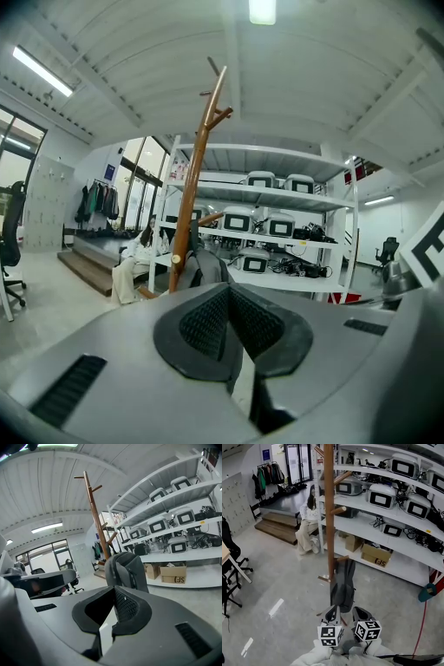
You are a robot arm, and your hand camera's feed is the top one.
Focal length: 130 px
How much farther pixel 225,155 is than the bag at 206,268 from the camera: 112.7 centimeters.
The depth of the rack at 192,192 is 29.6 centimeters.
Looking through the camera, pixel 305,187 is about 109.8 centimeters away.
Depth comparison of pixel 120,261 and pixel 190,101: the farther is pixel 190,101.
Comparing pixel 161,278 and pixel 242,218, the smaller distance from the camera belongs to pixel 242,218.
